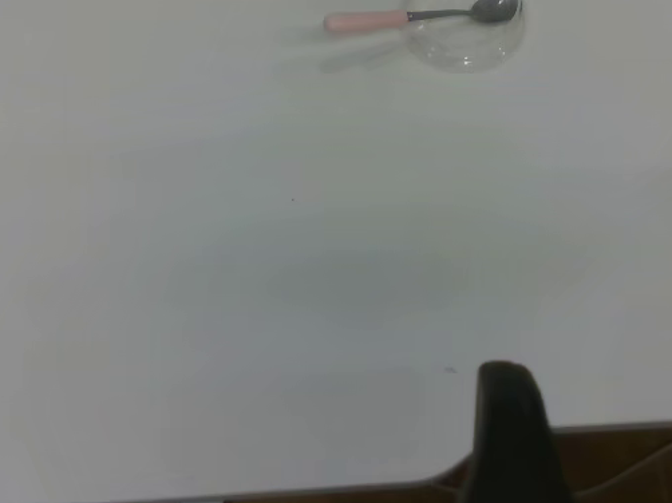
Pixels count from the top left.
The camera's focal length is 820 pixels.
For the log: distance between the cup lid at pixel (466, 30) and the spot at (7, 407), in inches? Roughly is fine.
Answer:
around 15 inches
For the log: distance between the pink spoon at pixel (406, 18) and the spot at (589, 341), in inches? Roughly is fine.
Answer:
around 10 inches
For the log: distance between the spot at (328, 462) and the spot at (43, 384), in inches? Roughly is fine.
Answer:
around 7 inches
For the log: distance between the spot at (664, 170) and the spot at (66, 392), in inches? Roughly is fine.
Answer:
around 15 inches
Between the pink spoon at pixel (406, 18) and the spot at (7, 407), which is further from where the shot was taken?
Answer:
the pink spoon at pixel (406, 18)
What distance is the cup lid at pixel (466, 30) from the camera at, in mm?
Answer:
around 559 millimetres
